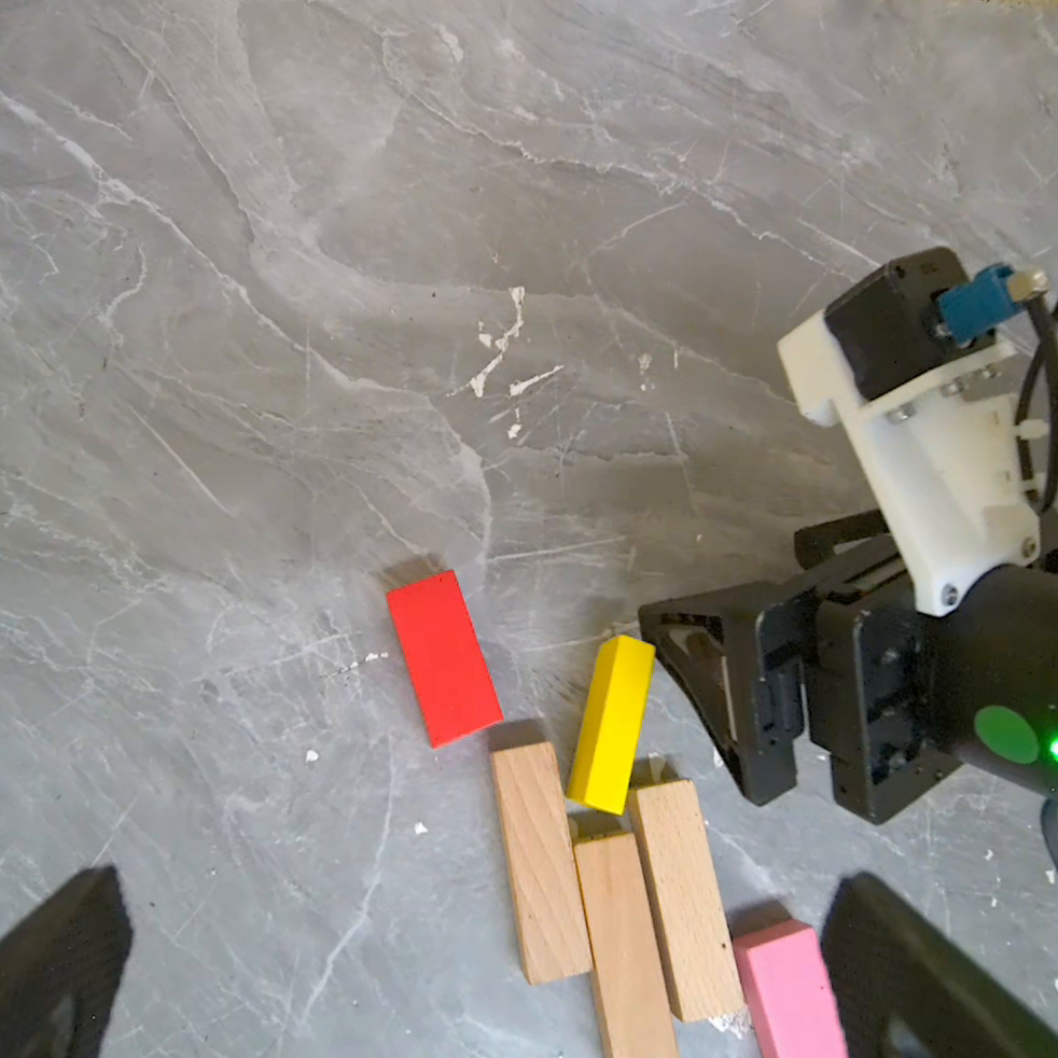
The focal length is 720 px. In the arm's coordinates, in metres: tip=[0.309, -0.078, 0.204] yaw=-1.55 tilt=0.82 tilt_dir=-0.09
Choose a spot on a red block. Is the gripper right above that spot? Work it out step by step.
Red block: at (431, 620)
Going straight down, the gripper lands at: (404, 825)
Offset right in the image ≈ 0.009 m
Offset up in the image ≈ 0.072 m
Image right, in the arm's axes = (cos(yaw), sin(yaw)) = (cos(-1.55), sin(-1.55)) = (0.021, -1.000)
Image up, in the arm's axes = (-sin(yaw), cos(yaw)) = (1.000, 0.021)
Move = offset right × image right + offset up × image up = 0.009 × (0.021, -1.000) + 0.072 × (1.000, 0.021) = (0.072, -0.007) m
Target = tip + move = (0.309, -0.078) + (0.072, -0.007) = (0.381, -0.085) m
Distance to move = √(0.072² + (-0.007)²) = 0.072 m
Lined up (within 0.02 m)? 0.072 ≥ 0.02, so no
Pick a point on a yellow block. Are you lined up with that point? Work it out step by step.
Yellow block: at (618, 692)
Going straight down, the gripper lands at: (404, 825)
Offset right in the image ≈ 0.082 m
Offset up in the image ≈ 0.045 m
Image right, in the arm's axes = (cos(yaw), sin(yaw)) = (cos(-1.55), sin(-1.55)) = (0.021, -1.000)
Image up, in the arm's axes = (-sin(yaw), cos(yaw)) = (1.000, 0.021)
Move = offset right × image right + offset up × image up = 0.082 × (0.021, -1.000) + 0.045 × (1.000, 0.021) = (0.047, -0.081) m
Target = tip + move = (0.309, -0.078) + (0.047, -0.081) = (0.356, -0.159) m
Distance to move = √(0.047² + (-0.081)²) = 0.094 m
Lined up (within 0.02 m)? 0.094 ≥ 0.02, so no
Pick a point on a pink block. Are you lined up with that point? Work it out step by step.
Pink block: at (783, 970)
Going straight down, the gripper lands at: (404, 825)
Offset right in the image ≈ 0.140 m
Offset up in the image ≈ -0.048 m
Image right, in the arm's axes = (cos(yaw), sin(yaw)) = (cos(-1.55), sin(-1.55)) = (0.021, -1.000)
Image up, in the arm's axes = (-sin(yaw), cos(yaw)) = (1.000, 0.021)
Move = offset right × image right + offset up × image up = 0.140 × (0.021, -1.000) + (-0.048) × (1.000, 0.021) = (-0.045, -0.141) m
Target = tip + move = (0.309, -0.078) + (-0.045, -0.141) = (0.264, -0.219) m
Distance to move = √((-0.045)² + (-0.141)²) = 0.148 m
Lined up (within 0.02 m)? 0.148 ≥ 0.02, so no
